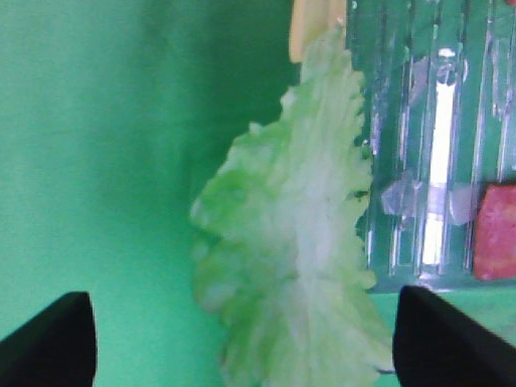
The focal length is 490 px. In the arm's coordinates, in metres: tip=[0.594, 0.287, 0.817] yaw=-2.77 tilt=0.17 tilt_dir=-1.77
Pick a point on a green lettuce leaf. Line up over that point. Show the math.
Green lettuce leaf: pixel (284, 276)
Going straight down, the gripper lands at: (243, 324)
Error right in the picture ≈ 0.011 m
Error up in the picture ≈ 0.007 m
Picture right, in the arm's axes = (cos(yaw), sin(yaw)) = (cos(-2.77), sin(-2.77)) = (-0.932, -0.363)
Picture up, in the arm's axes = (-sin(yaw), cos(yaw)) = (0.363, -0.932)
Move = error right · picture right + error up · picture up = 0.011 · (-0.932, -0.363) + 0.007 · (0.363, -0.932) = (-0.008, -0.011) m
Target = tip + move = (0.594, 0.287) + (-0.008, -0.011) = (0.586, 0.276) m
Distance to move = √((-0.008)² + (-0.011)²) = 0.014 m
Lined up already (within 0.02 m)? 0.014 < 0.02, so yes
